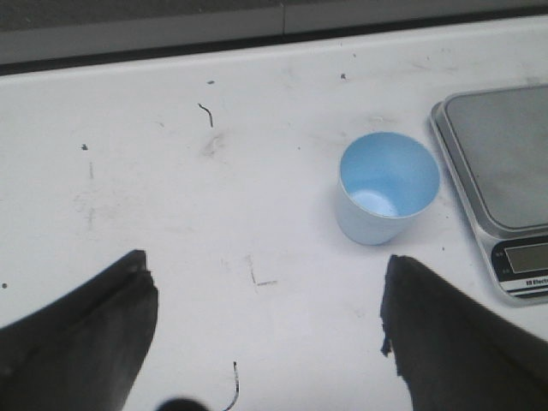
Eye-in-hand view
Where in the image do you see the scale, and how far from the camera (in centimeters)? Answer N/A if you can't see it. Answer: (502, 184), 35.9 cm
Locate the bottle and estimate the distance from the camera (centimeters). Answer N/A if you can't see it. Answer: N/A
